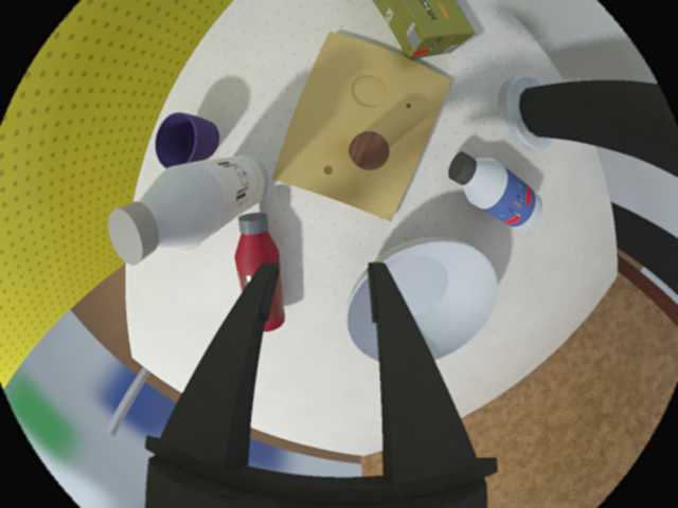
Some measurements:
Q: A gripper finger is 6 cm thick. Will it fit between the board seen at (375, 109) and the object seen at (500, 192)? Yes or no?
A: No
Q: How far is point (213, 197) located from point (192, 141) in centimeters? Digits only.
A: 15
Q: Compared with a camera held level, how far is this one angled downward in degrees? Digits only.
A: 64
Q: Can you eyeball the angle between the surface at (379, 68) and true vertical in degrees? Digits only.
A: 90
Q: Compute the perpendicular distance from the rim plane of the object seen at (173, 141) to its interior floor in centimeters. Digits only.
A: 5
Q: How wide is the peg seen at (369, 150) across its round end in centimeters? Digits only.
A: 3
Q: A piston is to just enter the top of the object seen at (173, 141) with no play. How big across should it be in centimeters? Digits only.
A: 5
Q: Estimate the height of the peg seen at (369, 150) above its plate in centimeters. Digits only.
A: 6
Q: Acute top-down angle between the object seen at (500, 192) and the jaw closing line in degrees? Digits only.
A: 20
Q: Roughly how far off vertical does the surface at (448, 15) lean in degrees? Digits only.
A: 90
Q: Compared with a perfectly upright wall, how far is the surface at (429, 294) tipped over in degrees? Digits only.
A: 90
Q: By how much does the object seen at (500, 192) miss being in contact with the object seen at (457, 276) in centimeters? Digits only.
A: 4
